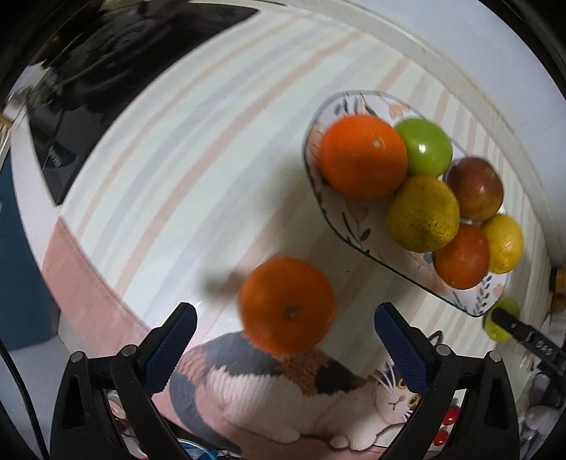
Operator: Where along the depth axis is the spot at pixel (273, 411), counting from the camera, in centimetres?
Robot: 14.9 centimetres.
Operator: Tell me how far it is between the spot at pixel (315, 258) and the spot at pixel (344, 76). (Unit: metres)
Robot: 0.205 metres.
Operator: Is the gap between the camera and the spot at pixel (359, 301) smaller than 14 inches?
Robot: Yes.
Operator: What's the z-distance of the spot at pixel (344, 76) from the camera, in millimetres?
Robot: 187 millimetres.
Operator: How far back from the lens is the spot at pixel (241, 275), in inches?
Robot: 6.3 inches.
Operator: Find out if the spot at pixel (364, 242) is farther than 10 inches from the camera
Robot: No.
